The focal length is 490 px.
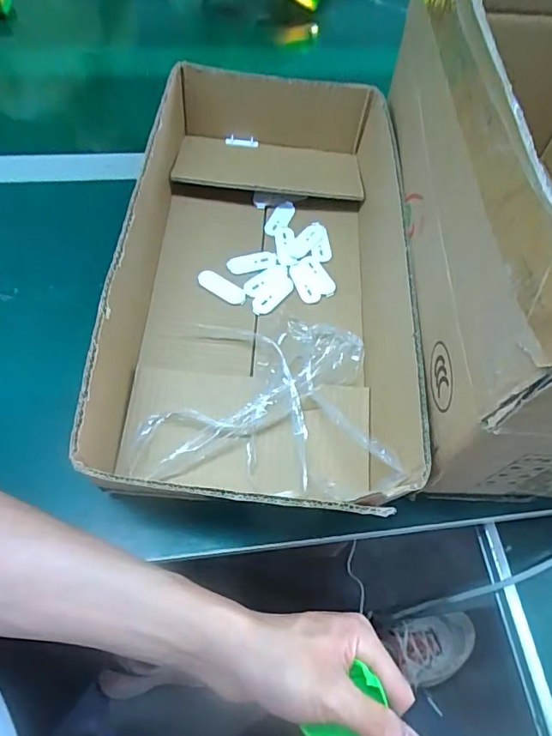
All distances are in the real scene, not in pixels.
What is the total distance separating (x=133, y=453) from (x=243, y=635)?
0.156 m

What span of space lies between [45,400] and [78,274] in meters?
0.127

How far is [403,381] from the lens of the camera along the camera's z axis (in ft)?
2.343

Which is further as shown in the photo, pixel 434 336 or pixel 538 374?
pixel 434 336

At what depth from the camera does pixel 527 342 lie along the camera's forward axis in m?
0.217

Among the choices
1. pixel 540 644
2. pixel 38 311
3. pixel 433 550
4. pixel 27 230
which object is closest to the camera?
pixel 540 644

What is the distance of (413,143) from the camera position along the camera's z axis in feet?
1.369

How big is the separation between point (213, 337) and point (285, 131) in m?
0.269

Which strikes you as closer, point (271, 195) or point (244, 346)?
point (244, 346)

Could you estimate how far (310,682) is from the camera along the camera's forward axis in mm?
273

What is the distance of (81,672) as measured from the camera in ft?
1.632

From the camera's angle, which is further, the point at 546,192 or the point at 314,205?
the point at 314,205

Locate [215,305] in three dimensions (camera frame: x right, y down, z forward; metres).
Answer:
(-0.058, -0.060, 0.471)

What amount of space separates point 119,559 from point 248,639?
94 mm

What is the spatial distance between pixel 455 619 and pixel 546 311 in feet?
2.839

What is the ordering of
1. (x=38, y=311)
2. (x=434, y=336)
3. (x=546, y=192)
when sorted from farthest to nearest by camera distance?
(x=38, y=311) > (x=434, y=336) > (x=546, y=192)

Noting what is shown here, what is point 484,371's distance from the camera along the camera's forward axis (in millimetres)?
252

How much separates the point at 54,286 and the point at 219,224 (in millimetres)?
186

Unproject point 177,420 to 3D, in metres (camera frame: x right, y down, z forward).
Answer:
(-0.078, 0.042, 0.387)

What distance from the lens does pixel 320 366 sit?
0.408 meters

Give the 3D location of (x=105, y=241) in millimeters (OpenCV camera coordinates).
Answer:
(-179, -132, 513)

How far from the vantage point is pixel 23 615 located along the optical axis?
29.4 centimetres

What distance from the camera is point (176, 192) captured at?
517mm
